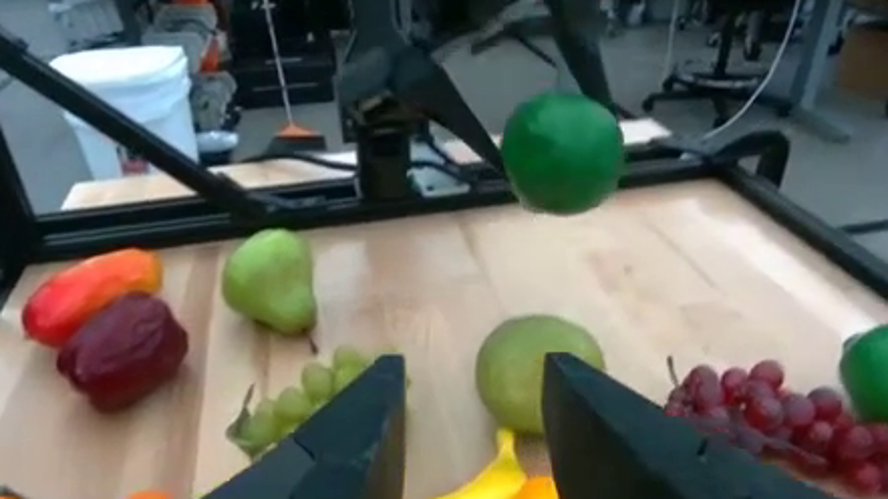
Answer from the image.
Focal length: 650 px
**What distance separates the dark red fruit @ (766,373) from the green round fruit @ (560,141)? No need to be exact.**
8 inches

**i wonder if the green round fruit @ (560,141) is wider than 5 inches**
no

